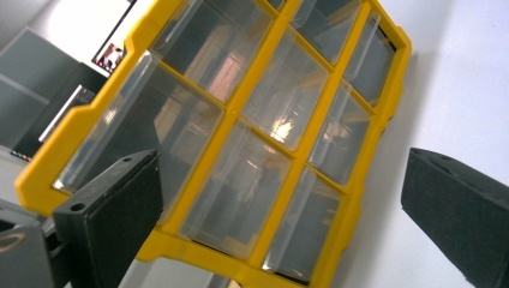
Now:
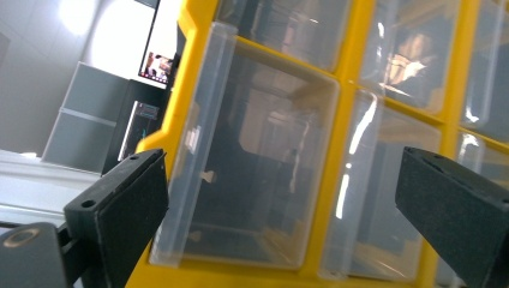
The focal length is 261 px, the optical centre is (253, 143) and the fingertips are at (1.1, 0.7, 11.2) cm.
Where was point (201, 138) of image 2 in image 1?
[115, 116]
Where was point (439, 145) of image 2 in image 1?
[287, 172]
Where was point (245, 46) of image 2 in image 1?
[165, 69]
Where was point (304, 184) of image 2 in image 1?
[181, 173]
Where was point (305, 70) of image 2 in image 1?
[204, 96]
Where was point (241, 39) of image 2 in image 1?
[164, 64]
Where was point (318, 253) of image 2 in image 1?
[176, 223]
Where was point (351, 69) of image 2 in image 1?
[236, 105]
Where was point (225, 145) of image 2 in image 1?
[132, 126]
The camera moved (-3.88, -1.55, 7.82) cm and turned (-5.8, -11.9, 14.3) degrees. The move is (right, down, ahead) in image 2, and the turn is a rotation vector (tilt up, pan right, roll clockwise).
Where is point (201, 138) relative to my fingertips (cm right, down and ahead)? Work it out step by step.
Same point in image 1: (115, 116)
Lens distortion: small
Corrected for the turn = (115, 116) rotated by (5.8, 11.9, -14.3) degrees = (172, 119)
Shift in x = 172 - 201 = -29 px
Pixels from centre = 172 - 253 = -81 px
Depth = (focal length * move right - pixels from centre * move ahead) / shift = (261 * (-3.88) - (-81) * 7.82) / (-29) = (-1012.68 - (-633.42)) / (-29) = -379.26 / (-29) = 13.1 cm
Right of the camera = (x - centre x) * depth / focal length = (201 - 253) * 13.1 / 261 = -2.6 cm
Down from the camera = (y - centre y) * depth / focal length = (138 - 143) * 13.1 / 261 = -0.3 cm
From the fingertips = (right, down, depth) - fingertips = (-2.6, -0.3, 13.1) - (1.1, 0.7, 11.2) = (-3.7, -1.0, 1.9) cm
Is that point where the fingertips would close? no
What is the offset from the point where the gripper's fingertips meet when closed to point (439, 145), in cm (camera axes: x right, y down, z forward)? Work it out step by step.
Same point in image 1: (287, 172)
Lens distortion: small
Corrected for the turn = (287, 172) rotated by (5.8, 11.9, -14.3) degrees = (347, 130)
Shift in x = 347 - 439 = -92 px
Pixels from centre = 347 - 253 = 94 px
Depth = (focal length * move right - pixels from centre * move ahead) / shift = (261 * (-3.88) - 94 * 7.82) / (-92) = (-1012.68 - 735.08) / (-92) = -1747.76 / (-92) = 19.0 cm
Right of the camera = (x - centre x) * depth / focal length = (439 - 253) * 19.0 / 261 = 13.5 cm
Down from the camera = (y - centre y) * depth / focal length = (145 - 143) * 19.0 / 261 = 0.1 cm
From the fingertips = (right, down, depth) - fingertips = (13.5, 0.1, 19.0) - (1.1, 0.7, 11.2) = (12.4, -0.6, 7.8) cm
Is that point where the fingertips would close? no
